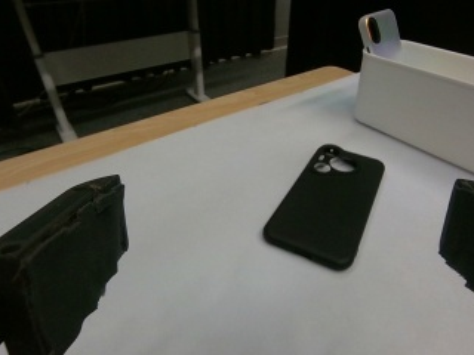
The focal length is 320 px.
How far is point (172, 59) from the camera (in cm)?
175.9
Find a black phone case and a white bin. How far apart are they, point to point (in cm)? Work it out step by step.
Black phone case: at (325, 203), depth ≈ 29.9 cm
White bin: at (473, 111), depth ≈ 32.7 cm
Offset across the image ≈ 18.3 cm
Depth offset = 32.7 - 29.9 = 2.8 cm
Total distance = √(offset across the image² + depth offset²) = √(18.3² + 2.8²) = 18.5 cm
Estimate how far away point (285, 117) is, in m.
0.454
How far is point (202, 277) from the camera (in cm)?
24.3
